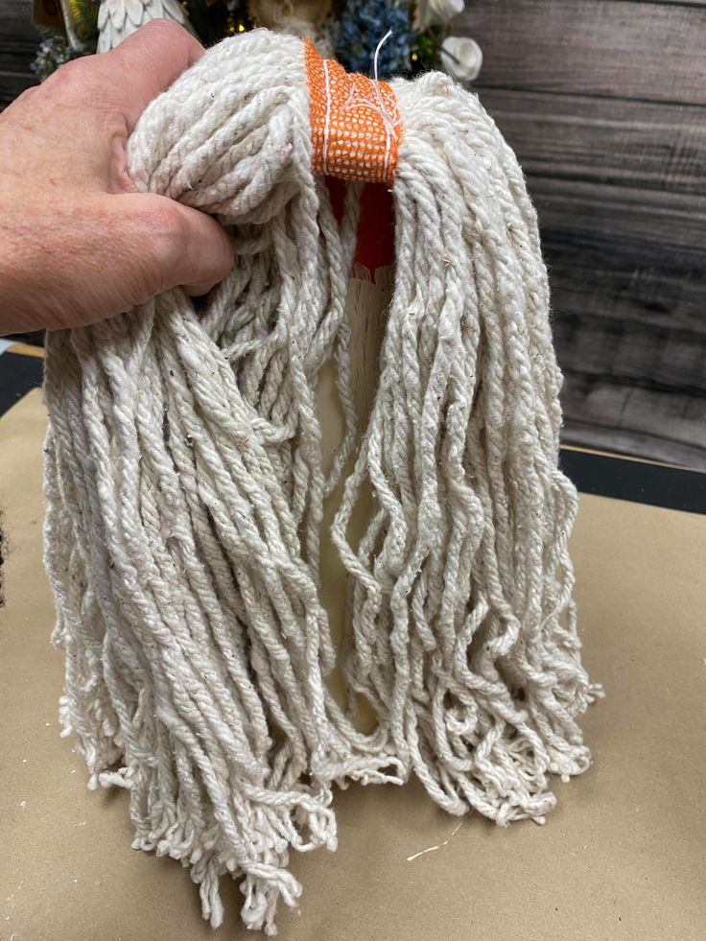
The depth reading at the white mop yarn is 426 mm.
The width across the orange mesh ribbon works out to 36 mm.
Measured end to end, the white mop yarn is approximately 382 mm.
